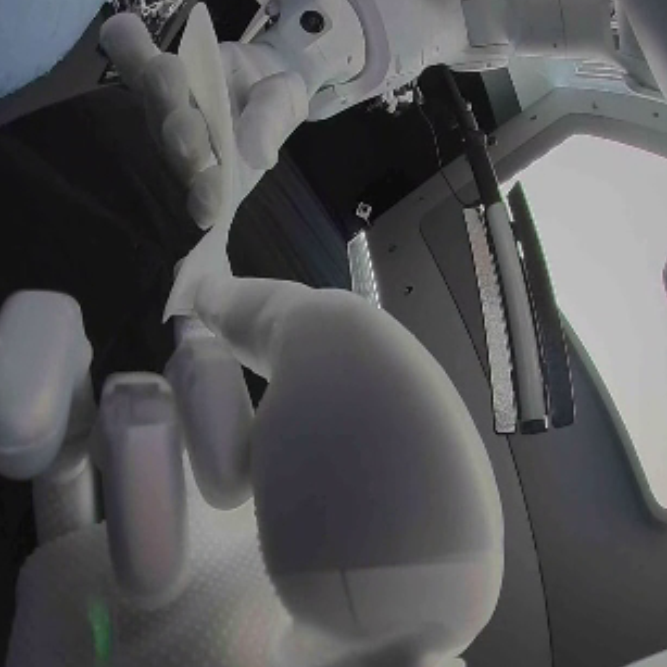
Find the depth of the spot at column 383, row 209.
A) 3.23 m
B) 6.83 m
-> A
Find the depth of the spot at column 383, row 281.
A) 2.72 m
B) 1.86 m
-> A
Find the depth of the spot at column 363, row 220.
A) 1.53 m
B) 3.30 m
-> B
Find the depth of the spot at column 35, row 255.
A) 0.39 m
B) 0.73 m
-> A
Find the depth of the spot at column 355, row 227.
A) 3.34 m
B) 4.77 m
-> A
